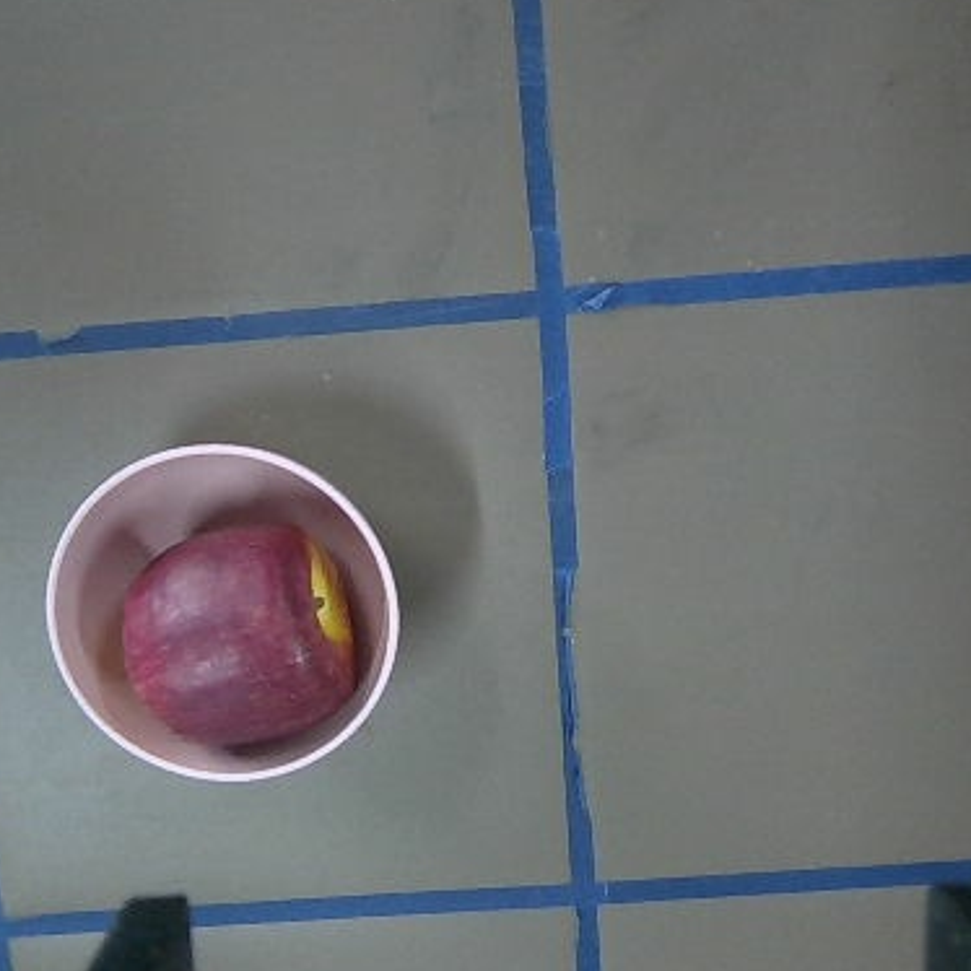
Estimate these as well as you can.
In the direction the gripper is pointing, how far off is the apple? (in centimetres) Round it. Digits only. 24
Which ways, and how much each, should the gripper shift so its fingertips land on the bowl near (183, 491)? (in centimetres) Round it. 12 to the left, 3 up, 29 forward
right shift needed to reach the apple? No
